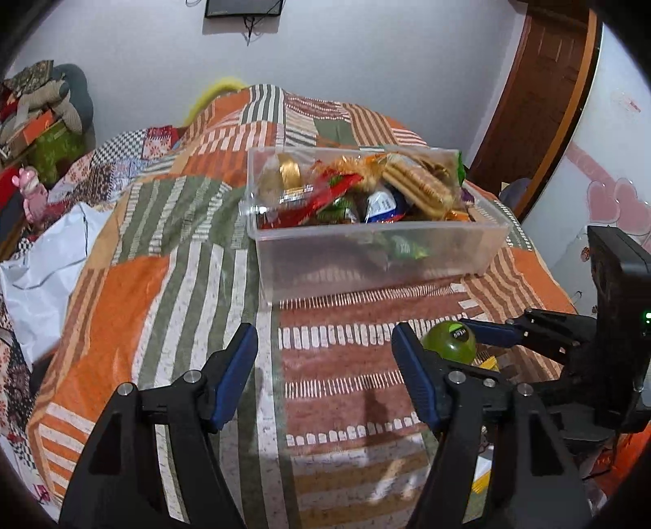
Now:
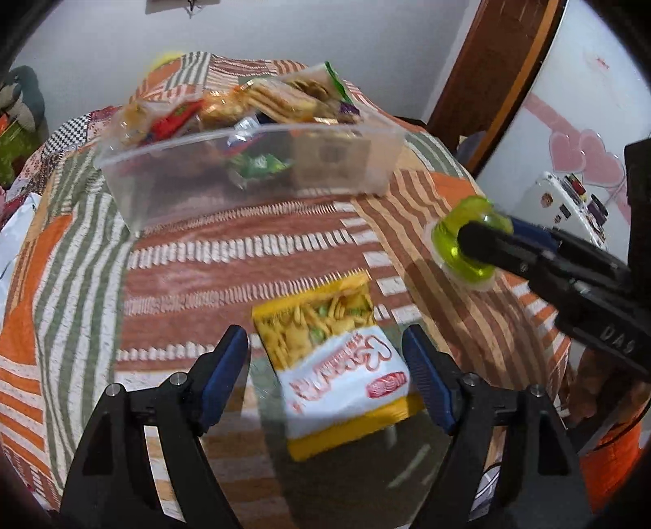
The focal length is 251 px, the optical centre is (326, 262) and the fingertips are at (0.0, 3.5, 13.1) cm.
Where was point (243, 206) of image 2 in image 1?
[384, 286]
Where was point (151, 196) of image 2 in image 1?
[292, 269]
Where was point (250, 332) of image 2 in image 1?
[403, 415]
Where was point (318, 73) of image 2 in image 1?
[445, 157]
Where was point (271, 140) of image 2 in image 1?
[422, 232]
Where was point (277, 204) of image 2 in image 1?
[413, 286]
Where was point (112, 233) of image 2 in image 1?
[233, 295]
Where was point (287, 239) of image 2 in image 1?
[426, 323]
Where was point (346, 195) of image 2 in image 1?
[458, 276]
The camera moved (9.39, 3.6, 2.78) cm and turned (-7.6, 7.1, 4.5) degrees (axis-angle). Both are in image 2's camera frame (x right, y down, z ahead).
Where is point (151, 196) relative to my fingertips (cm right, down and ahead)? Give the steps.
Same point in image 1: (292, 269)
Lens distortion: too large to triangulate
Depth: about 14.9 cm
Right of the camera: about -13.1 cm
Down from the camera: about -5.0 cm
From the fingertips = (right, down, depth) - fingertips = (-13.1, -5.0, 14.9) - (0.0, 3.5, 13.1) = (-13.1, -8.5, 1.8) cm
Between the fingers? no
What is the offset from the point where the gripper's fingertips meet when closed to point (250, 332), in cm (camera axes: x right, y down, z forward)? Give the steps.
Same point in image 1: (403, 415)
Lens distortion: too large to triangulate
Depth: about 13.4 cm
Right of the camera: about -4.3 cm
Down from the camera: about 3.9 cm
From the fingertips = (right, down, depth) - fingertips = (-4.3, 3.9, 13.4) - (0.0, 3.5, 13.1) = (-4.3, 0.4, 0.3) cm
Between the fingers? maybe
